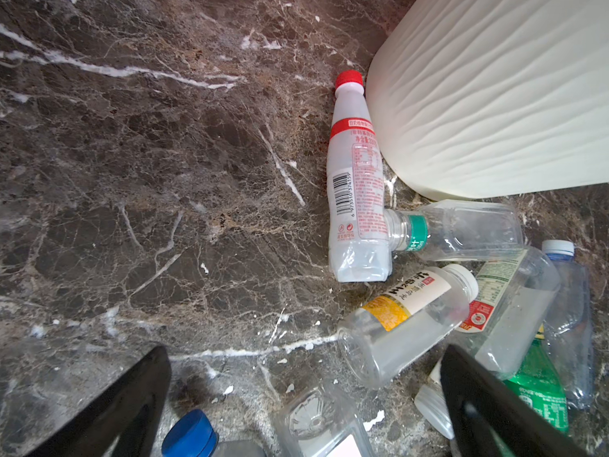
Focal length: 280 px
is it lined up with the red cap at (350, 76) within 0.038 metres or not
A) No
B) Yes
A
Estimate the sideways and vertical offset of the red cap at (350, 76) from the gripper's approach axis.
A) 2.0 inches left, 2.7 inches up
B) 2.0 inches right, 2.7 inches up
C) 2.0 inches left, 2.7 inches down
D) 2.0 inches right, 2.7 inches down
B
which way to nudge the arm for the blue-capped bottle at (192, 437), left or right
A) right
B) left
B
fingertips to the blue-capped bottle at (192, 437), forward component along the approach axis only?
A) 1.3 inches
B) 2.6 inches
A
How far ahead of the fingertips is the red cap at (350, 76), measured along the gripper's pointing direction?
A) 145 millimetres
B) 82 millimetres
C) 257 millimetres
C
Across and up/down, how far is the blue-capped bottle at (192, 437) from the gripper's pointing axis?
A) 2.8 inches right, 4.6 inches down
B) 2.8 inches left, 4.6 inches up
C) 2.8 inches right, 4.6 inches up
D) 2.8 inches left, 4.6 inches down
D
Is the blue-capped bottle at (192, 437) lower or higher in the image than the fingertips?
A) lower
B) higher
A
